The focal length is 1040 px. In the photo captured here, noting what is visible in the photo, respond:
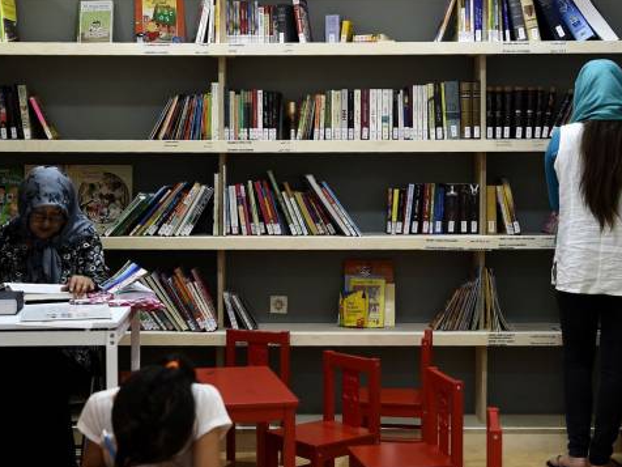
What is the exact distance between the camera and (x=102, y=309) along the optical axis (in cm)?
346

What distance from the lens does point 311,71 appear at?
5.03 m

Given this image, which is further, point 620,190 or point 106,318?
point 620,190

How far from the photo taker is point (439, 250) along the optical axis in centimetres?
478

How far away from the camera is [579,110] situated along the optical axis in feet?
13.6

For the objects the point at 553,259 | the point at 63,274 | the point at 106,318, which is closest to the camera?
the point at 106,318

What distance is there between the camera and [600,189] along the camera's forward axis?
4.02 meters

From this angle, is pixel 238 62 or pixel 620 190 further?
pixel 238 62

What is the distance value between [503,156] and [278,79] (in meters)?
1.15

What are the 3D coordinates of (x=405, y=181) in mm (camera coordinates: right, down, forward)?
(463, -255, 5067)

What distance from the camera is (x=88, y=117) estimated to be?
199 inches

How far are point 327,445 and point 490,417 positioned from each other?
0.87m

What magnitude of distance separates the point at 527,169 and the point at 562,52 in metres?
0.62

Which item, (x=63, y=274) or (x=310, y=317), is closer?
(x=63, y=274)

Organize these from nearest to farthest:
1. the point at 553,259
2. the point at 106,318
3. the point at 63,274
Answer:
the point at 106,318
the point at 63,274
the point at 553,259

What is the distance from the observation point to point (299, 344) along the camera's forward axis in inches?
186

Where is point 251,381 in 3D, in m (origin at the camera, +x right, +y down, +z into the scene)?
(-0.20, 0.50, 3.53)

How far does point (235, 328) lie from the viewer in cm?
481

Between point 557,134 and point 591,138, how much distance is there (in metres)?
0.19

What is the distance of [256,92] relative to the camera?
4.78m

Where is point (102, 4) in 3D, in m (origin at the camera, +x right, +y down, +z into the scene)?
(-0.99, -1.09, 4.97)

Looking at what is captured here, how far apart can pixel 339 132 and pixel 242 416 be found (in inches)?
76.2

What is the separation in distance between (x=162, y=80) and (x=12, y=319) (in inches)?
79.7
